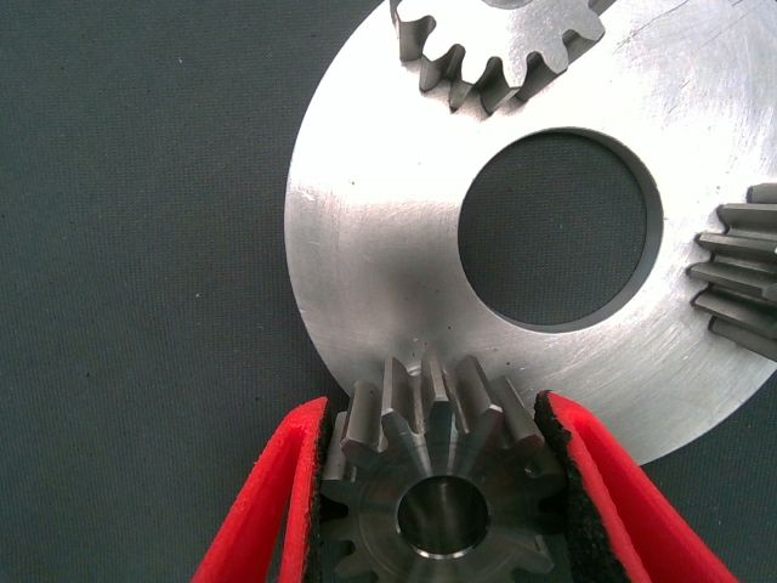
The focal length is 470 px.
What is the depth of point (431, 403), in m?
0.08
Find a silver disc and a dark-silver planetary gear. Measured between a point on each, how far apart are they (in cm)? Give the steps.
Silver disc: pixel (675, 90), depth ≈ 10.8 cm
Dark-silver planetary gear: pixel (441, 467), depth ≈ 7.8 cm
Offset across the image ≈ 9.6 cm
Depth offset = 10.8 − 7.8 = 3.0 cm
Straight-line distance = √(offset across the image² + depth offset²) = √(9.6² + 3.0²) = 10.1 cm
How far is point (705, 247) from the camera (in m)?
0.11
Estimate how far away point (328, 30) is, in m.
0.11
